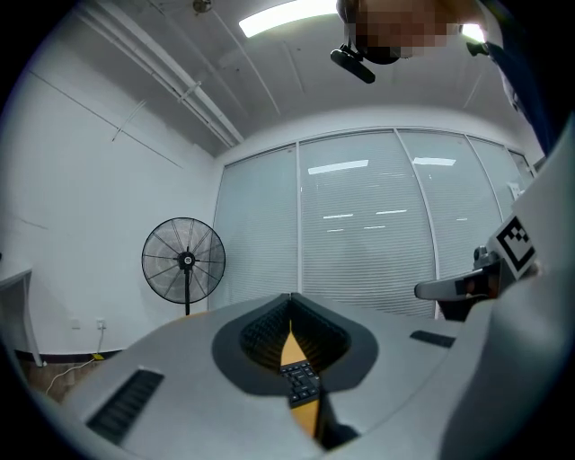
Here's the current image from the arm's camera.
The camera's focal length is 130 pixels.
Is it the standing fan at pixel <184, 261> or pixel <242, 189> that's closer to the camera? Tell me briefly.
The standing fan at pixel <184, 261> is nearer.

